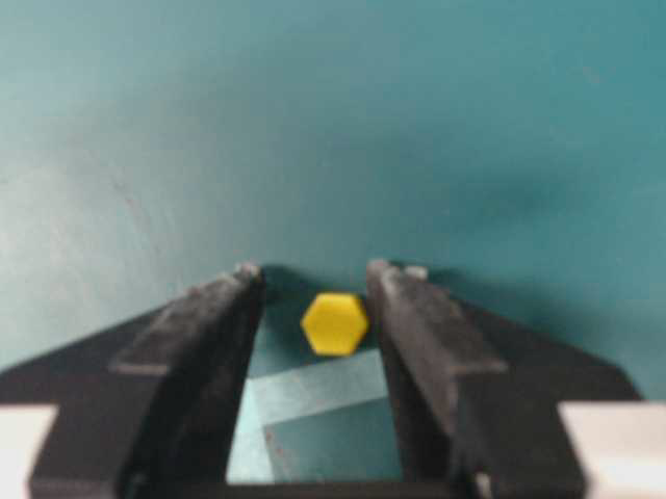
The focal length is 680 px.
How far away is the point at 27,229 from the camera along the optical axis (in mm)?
179

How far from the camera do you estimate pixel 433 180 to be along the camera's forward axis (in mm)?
168

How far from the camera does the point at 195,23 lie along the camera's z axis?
6.86 inches

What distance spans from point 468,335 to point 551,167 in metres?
0.078

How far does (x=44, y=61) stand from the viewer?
17.8cm

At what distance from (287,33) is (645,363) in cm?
12.0

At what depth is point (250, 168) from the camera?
0.173m

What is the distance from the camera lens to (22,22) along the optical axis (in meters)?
0.179

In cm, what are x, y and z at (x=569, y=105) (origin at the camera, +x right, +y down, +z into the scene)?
(5.8, -3.7, 16.3)

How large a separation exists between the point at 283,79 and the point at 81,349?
0.098 meters

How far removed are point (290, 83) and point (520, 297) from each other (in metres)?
0.078

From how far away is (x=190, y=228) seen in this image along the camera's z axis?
0.572 feet

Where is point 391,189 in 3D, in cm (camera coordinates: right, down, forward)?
(1.6, -1.7, 16.9)

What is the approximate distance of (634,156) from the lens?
0.530ft

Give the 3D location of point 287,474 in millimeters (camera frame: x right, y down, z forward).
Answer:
(-10, 55, 172)

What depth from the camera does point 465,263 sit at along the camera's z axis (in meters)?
0.167

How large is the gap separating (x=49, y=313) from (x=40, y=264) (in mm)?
13

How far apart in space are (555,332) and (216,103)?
0.335 ft
